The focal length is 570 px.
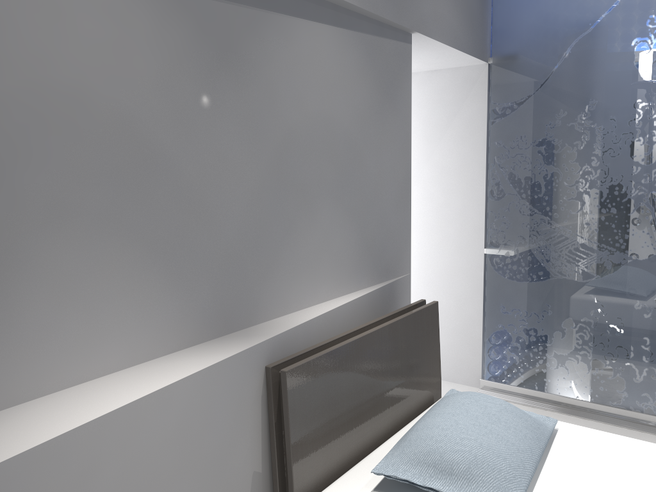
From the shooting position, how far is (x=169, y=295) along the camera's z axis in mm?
1559

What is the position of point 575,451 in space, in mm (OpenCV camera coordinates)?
(852, 706, 1954)

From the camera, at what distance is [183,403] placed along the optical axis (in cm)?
139

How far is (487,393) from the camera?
11.6 ft

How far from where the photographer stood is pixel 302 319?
1915 mm

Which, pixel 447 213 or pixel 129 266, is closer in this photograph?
pixel 129 266

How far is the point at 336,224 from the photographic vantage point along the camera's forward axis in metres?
2.18

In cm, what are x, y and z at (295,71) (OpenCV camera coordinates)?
(-11, -59, 193)

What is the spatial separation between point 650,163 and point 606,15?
796mm

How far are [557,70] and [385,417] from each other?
214 centimetres

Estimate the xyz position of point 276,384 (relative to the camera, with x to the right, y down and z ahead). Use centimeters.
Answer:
(-15, 41, 170)

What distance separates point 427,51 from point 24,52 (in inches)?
86.7

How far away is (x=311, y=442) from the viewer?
1.75m

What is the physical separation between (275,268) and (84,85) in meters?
0.84

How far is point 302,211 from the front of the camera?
2010 mm

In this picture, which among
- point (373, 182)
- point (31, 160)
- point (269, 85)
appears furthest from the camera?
point (373, 182)

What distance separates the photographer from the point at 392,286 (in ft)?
8.28

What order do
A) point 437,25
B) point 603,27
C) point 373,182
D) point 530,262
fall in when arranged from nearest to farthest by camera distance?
point 373,182 < point 437,25 < point 603,27 < point 530,262

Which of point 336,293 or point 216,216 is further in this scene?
point 336,293

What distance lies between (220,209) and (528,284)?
2.24 metres

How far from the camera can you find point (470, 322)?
360cm

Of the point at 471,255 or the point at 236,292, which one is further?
the point at 471,255

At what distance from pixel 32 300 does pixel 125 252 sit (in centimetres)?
25
